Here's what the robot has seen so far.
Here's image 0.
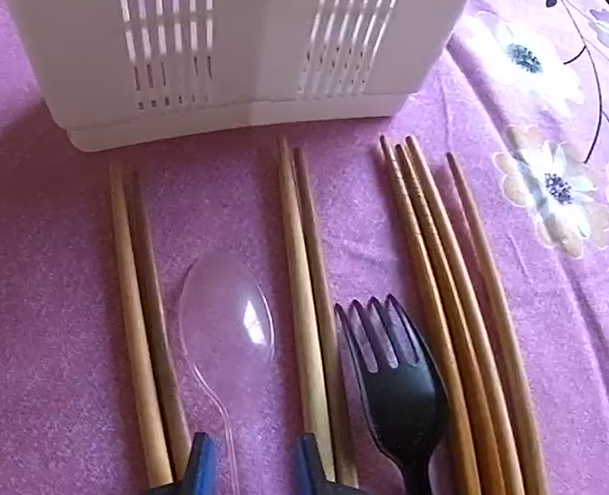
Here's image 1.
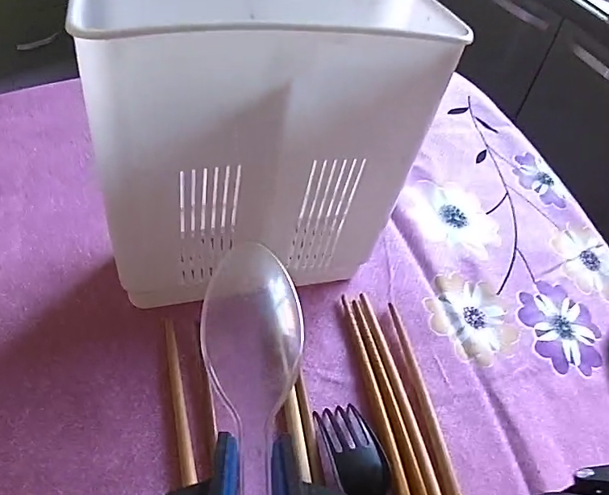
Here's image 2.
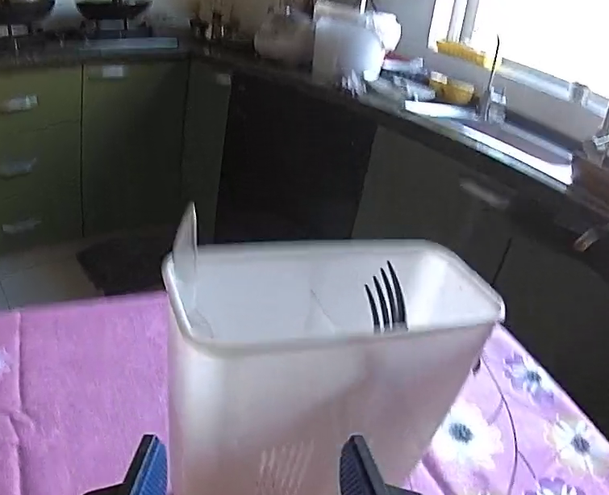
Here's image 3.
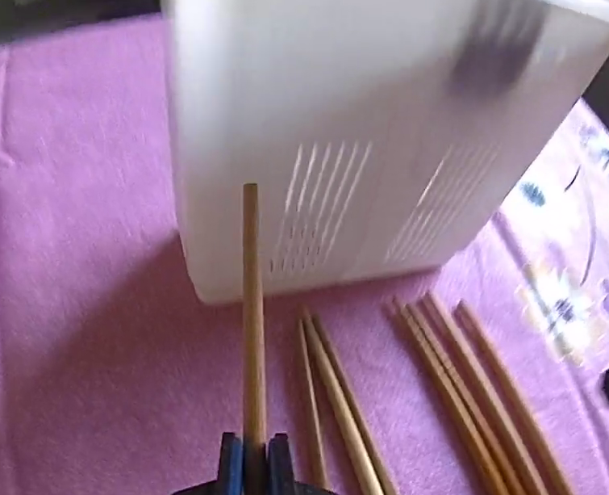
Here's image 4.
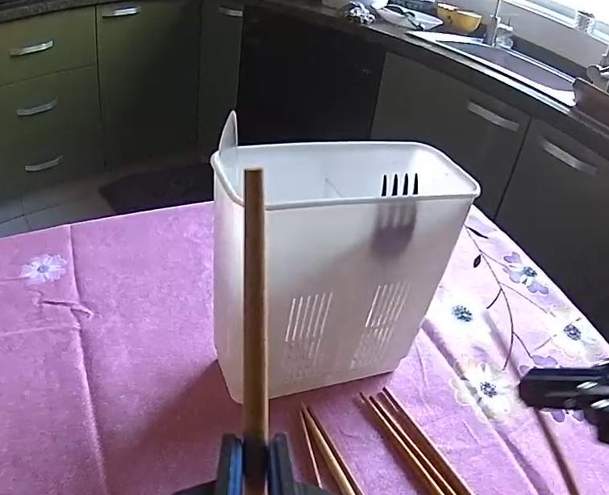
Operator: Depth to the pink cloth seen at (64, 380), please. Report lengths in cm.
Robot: 30.8
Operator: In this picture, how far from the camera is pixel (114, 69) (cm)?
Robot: 160.1
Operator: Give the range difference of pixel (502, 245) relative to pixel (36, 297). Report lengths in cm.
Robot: 16.9
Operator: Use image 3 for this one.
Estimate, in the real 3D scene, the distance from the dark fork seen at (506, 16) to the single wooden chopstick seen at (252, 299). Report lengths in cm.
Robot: 10.7
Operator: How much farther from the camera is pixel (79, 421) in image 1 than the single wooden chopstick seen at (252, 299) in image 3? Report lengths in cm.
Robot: 6.6
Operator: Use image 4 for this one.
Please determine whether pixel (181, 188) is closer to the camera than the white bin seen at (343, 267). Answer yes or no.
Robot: no
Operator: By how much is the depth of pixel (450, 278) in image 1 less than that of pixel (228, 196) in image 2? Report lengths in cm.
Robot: 137.1
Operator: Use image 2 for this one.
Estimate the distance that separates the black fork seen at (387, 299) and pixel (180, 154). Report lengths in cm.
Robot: 172.7
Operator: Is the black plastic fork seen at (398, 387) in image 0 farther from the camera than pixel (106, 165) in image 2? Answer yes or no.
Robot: no
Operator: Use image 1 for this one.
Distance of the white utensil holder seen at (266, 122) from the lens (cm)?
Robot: 17.6
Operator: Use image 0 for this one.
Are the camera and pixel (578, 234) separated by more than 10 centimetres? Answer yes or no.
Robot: yes
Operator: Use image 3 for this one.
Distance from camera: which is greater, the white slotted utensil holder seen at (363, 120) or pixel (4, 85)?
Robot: pixel (4, 85)
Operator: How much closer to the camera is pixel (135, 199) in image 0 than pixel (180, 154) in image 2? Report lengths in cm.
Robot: 169.1
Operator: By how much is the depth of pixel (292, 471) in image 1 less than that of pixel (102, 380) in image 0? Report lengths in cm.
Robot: 3.7
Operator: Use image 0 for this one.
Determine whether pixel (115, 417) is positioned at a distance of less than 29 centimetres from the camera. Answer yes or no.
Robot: yes
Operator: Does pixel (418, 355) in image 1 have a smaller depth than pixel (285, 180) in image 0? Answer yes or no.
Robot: no
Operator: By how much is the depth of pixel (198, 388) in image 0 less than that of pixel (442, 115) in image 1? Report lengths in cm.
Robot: 29.6
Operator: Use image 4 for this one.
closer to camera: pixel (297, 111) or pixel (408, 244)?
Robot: pixel (408, 244)
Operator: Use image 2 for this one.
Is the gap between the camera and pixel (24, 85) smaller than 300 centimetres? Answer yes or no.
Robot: yes
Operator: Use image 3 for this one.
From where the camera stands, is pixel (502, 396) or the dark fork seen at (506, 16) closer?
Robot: dark fork seen at (506, 16)
